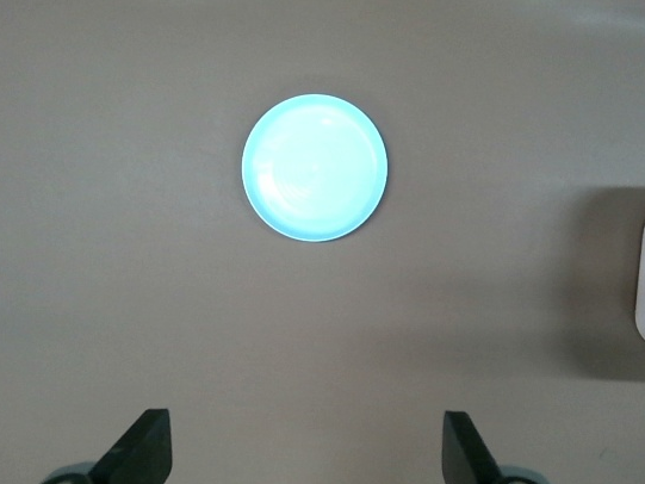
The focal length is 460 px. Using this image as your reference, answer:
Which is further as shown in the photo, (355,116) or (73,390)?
(73,390)

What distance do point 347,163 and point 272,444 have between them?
0.394 meters

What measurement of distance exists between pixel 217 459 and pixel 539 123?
62.6 centimetres

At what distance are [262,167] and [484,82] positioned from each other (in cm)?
30.5

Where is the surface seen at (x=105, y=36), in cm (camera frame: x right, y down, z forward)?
(-28.2, -26.7, 61.7)

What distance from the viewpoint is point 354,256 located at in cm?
61.1

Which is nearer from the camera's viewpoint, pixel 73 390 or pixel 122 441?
pixel 122 441

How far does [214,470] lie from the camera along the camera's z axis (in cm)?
63.4

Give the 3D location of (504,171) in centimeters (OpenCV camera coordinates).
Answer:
(23.7, -9.2, 59.7)

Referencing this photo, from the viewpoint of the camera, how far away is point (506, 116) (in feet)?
1.949

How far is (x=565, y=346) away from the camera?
1.974ft

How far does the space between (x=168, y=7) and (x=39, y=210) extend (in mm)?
318

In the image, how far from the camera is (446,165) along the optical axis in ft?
1.970

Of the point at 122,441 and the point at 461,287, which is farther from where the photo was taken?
the point at 461,287

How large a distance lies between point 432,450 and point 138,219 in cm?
50.6

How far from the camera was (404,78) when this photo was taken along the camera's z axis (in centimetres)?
59.9

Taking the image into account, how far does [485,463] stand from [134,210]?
1.957 feet

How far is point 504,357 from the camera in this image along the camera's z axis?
23.88 inches

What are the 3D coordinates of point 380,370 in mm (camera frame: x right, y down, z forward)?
(79, 174, 616)

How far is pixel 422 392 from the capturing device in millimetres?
614

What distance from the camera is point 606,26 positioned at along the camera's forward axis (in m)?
0.583
